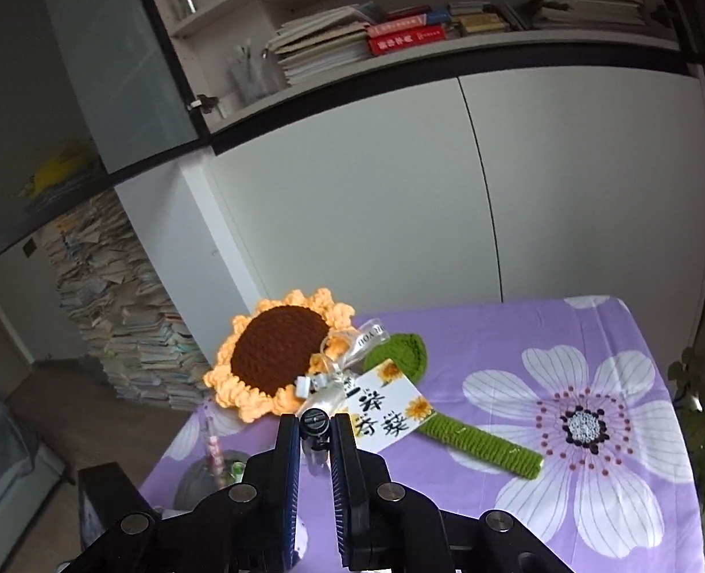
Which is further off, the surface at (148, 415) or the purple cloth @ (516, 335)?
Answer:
The surface at (148, 415).
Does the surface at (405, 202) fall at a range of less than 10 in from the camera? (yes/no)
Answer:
No.
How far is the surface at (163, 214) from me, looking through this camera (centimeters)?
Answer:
About 69.8 cm.
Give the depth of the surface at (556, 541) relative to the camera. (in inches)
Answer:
About 7.0 in.
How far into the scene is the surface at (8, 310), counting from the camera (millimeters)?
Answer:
About 2215 mm.
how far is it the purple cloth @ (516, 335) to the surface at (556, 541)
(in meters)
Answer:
About 0.253 m.
